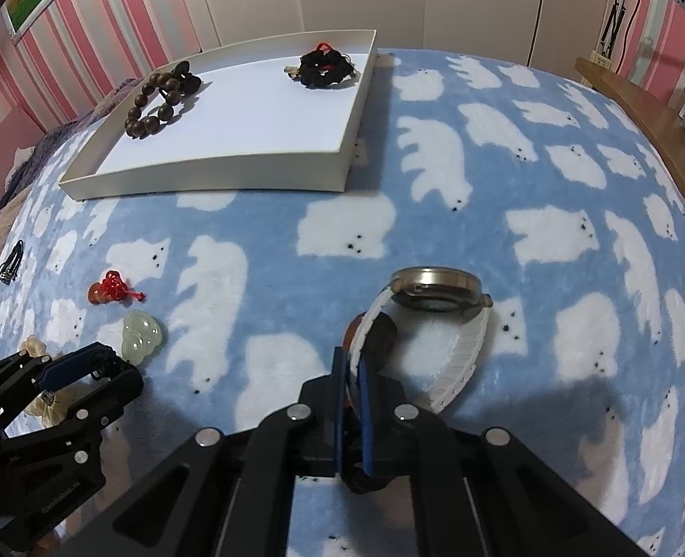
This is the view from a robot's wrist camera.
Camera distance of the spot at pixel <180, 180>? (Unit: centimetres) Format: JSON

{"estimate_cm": 19.1}

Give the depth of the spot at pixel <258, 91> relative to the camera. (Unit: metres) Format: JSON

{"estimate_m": 0.262}

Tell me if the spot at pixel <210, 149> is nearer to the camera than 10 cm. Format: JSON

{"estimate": false}

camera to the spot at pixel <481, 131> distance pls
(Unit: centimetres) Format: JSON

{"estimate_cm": 20.3}

